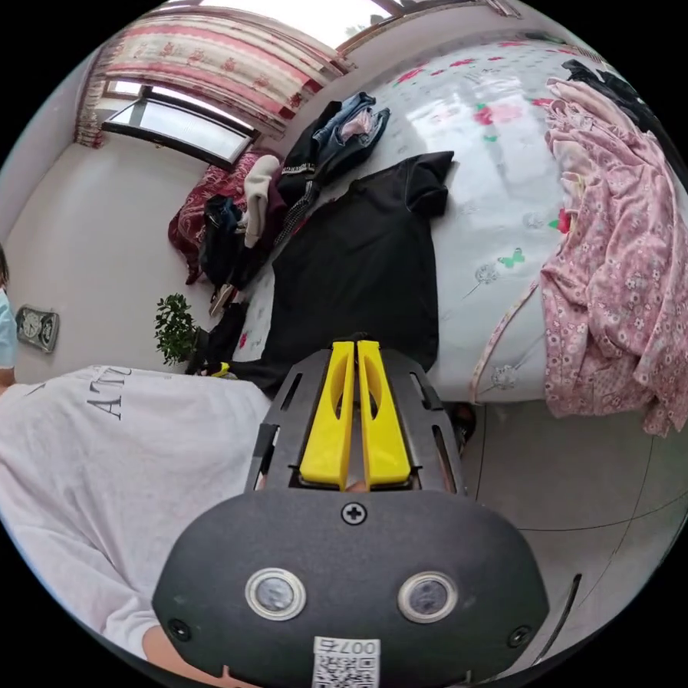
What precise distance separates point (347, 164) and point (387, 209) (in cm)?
40.5

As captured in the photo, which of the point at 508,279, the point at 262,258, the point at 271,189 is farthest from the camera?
the point at 262,258

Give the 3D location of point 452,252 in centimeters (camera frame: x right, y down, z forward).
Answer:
(17.4, -14.8, 30.4)

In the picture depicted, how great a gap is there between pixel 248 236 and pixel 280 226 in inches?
5.94

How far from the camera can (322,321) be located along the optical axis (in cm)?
49.4

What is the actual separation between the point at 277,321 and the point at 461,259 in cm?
54.6

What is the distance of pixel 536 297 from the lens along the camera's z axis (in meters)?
0.199

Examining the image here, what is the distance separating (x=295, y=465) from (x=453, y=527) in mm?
49

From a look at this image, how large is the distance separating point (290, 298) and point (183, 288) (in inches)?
59.05

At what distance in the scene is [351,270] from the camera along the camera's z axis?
468mm

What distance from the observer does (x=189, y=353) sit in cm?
114.4

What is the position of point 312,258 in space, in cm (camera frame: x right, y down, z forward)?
(-9.3, -25.0, 60.2)

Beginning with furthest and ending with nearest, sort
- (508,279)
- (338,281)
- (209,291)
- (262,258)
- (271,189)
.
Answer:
(209,291)
(262,258)
(271,189)
(338,281)
(508,279)

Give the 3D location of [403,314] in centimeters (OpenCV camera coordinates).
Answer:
(9.5, -4.7, 33.6)

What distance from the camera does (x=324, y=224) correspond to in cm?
60.9

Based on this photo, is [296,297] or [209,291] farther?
[209,291]

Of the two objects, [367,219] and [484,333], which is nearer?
[484,333]

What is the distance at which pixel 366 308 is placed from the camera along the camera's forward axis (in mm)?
400

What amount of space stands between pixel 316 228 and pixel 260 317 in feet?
1.360

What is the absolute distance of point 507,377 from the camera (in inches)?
8.66

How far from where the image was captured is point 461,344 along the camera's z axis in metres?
0.267

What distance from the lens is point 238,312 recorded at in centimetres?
98.8

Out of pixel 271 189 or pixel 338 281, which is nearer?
pixel 338 281
